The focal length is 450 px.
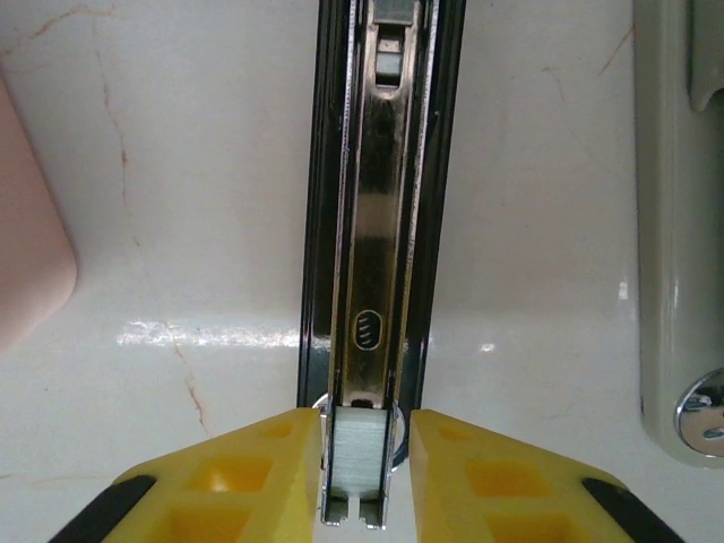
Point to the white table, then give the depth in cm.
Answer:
(170, 170), 11.7 cm

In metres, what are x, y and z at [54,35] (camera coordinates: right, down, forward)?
(-0.075, -0.058, 0.108)

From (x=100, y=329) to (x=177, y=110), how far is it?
2.74 inches

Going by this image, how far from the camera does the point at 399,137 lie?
0.082 metres

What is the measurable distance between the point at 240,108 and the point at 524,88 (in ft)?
0.229

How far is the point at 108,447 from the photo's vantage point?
0.146 metres

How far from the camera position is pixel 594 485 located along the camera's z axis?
62 millimetres

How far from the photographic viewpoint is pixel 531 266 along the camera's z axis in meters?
0.120

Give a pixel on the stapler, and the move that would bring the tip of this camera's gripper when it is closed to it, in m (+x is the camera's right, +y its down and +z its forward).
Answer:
[379,204], offset (0.002, -0.046, -0.009)

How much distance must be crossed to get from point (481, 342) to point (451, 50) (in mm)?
76

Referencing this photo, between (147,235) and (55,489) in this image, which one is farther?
(55,489)

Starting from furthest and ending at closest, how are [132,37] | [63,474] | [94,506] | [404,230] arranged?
[63,474] → [132,37] → [404,230] → [94,506]

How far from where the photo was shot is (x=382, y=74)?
8.0cm

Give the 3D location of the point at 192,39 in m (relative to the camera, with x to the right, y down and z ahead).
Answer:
(-0.040, -0.056, 0.107)

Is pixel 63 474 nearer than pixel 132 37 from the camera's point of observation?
No

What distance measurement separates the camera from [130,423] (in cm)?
14.3

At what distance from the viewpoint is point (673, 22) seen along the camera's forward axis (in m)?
0.094

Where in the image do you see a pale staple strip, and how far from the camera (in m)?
(360, 453), 0.100 m

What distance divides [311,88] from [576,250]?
0.263ft

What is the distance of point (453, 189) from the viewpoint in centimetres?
11.4
